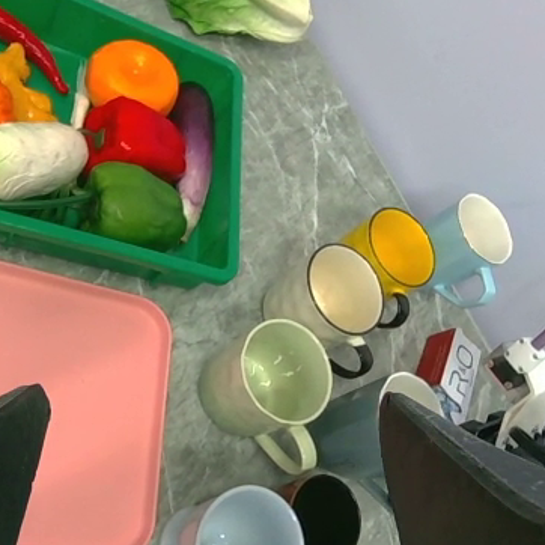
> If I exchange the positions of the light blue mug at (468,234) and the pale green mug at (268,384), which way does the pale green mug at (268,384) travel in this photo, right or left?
Right
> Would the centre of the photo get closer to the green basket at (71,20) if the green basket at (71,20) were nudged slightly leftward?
No
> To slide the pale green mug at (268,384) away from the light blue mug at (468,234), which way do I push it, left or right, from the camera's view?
Left
